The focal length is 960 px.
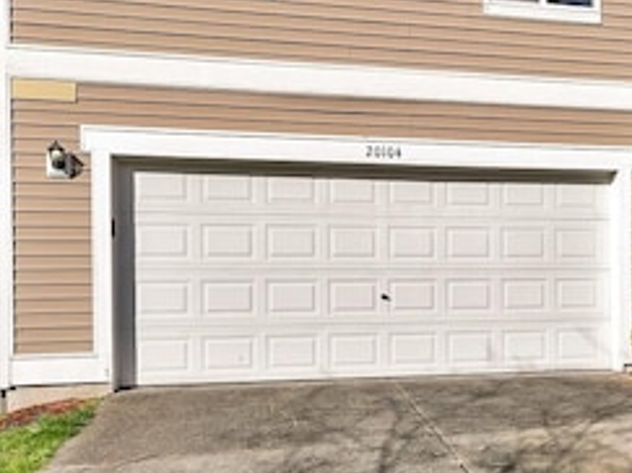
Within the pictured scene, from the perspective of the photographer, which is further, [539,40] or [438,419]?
[539,40]

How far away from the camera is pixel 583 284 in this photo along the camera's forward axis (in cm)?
1062

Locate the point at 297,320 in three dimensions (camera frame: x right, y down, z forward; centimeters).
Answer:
(-15, 84, 1016)

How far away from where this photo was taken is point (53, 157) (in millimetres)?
9628

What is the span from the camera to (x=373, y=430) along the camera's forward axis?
26.1ft

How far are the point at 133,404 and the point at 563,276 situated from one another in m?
4.62

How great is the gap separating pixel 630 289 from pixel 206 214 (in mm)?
4680

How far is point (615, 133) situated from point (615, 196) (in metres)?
0.72

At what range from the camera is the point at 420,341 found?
10384 mm

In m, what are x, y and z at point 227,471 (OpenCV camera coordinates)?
(-0.56, 1.58, 7.03)

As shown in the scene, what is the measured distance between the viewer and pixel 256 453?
743cm

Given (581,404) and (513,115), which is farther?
(513,115)

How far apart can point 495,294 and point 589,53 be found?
2930 millimetres

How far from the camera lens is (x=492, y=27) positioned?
10289 mm

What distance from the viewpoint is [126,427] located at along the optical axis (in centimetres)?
847

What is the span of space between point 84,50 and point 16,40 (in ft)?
1.95

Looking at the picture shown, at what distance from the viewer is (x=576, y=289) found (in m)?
10.6

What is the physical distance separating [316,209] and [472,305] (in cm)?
200

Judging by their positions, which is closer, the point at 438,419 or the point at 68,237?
the point at 438,419

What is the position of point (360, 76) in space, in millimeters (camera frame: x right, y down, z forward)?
(466, -1690, 10111)

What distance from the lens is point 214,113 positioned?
9.91 m
